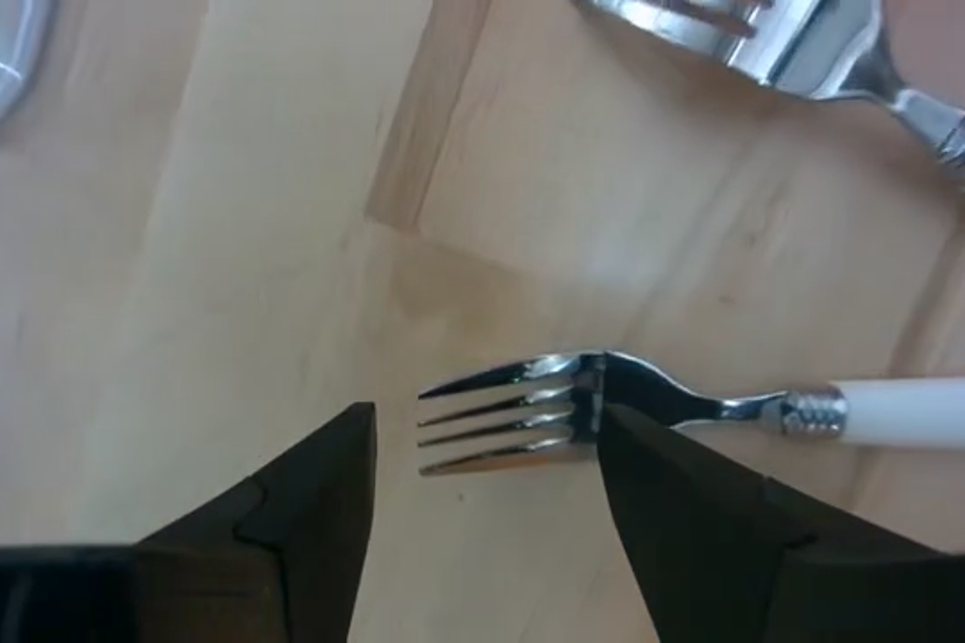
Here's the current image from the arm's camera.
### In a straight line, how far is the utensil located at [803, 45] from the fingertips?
roughly 3.5 inches

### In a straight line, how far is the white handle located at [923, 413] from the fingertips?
roughly 3.5 inches

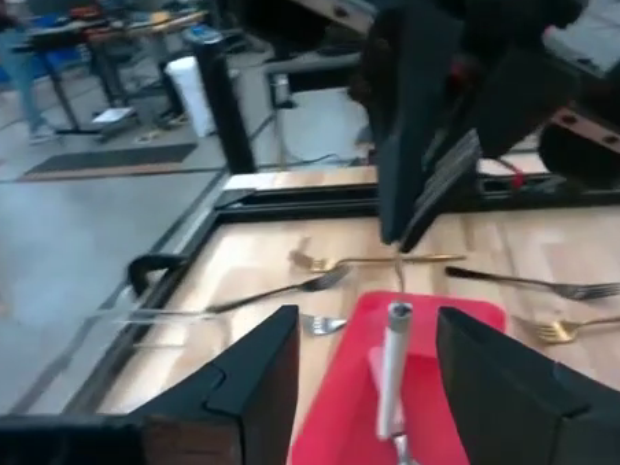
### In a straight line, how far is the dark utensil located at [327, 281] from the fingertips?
roughly 16.7 inches

